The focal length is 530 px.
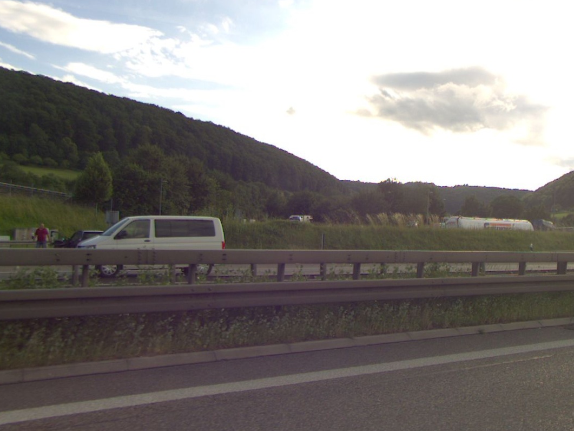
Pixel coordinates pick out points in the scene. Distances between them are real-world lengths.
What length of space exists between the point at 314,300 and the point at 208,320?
71.4 inches

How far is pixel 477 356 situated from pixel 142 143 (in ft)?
226

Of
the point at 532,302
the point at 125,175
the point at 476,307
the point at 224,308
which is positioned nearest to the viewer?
the point at 224,308

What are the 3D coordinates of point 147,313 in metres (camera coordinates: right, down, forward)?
(-1.85, 1.25, 7.16)

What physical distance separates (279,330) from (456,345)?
242cm

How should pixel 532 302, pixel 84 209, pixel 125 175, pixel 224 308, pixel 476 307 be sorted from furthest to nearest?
pixel 125 175 → pixel 84 209 → pixel 532 302 → pixel 476 307 → pixel 224 308

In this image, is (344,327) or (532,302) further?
(532,302)

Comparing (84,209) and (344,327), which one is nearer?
(344,327)

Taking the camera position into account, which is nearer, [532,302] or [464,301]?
[464,301]

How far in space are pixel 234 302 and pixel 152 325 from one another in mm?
1050

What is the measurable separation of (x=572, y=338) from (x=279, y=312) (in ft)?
14.3

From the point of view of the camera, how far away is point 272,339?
22.3 feet

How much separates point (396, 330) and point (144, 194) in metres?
63.1

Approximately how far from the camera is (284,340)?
6.81 metres

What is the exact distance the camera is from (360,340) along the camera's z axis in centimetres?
716

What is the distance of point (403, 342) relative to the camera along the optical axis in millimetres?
7216

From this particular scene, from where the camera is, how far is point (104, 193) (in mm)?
59015

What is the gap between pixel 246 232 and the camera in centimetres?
1904

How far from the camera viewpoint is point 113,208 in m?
54.2

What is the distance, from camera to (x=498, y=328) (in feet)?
27.0

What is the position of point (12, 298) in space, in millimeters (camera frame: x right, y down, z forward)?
(-2936, 858, 5872)

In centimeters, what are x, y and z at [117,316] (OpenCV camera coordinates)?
(-203, 117, 649)

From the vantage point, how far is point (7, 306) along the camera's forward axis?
18.8ft
